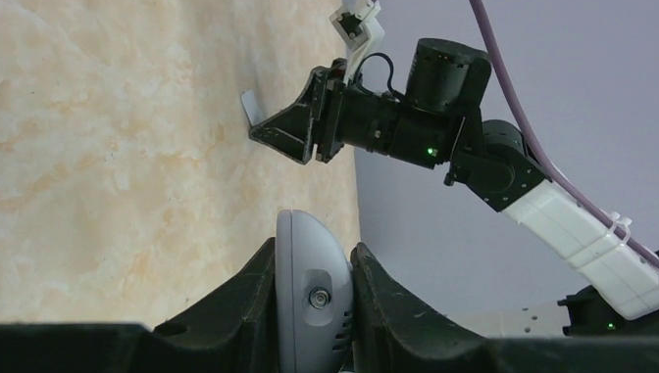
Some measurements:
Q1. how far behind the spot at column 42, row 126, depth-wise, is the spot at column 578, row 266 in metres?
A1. 0.167 metres.

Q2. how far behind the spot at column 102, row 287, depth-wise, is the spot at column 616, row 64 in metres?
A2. 0.418 metres.

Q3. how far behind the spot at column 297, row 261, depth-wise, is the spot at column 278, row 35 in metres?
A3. 0.448 metres.

